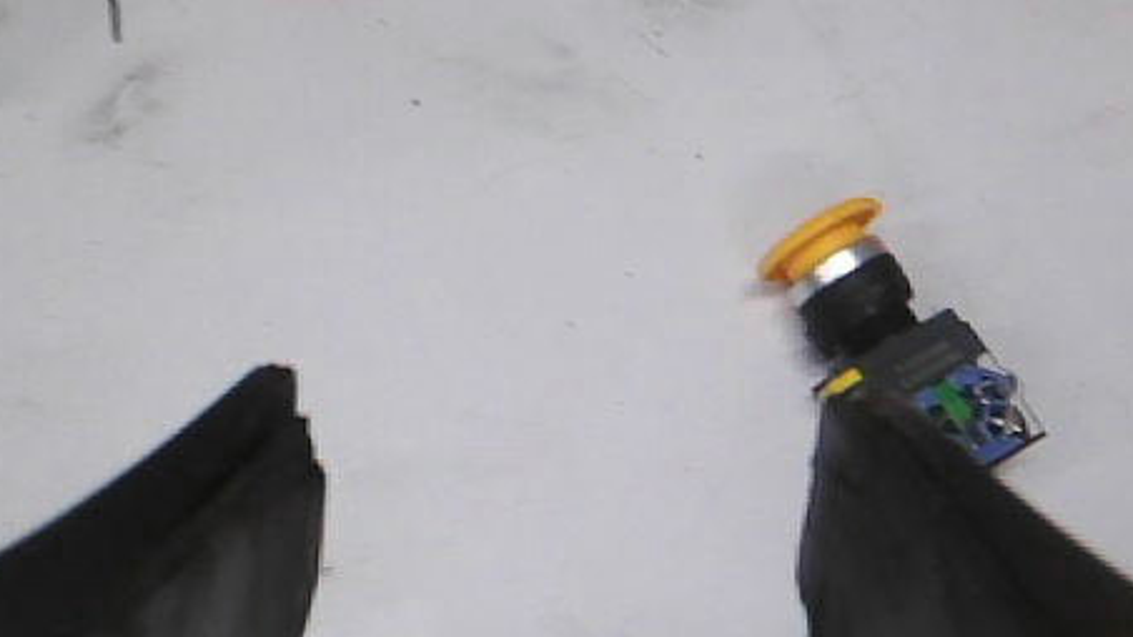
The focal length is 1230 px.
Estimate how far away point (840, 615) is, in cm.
10.8
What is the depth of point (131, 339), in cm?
33.0
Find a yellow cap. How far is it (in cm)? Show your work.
Location: (843, 224)
Endpoints: (762, 277), (877, 201)
Size in the image = √((877 - 762)² + (277 - 201)²) = 138 px
Physical size ≈ 3.7 cm
Depth = focal length × physical size / size in the image = 1230 × 3.7 / 138 = 33.0 cm
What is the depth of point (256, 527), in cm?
9.6
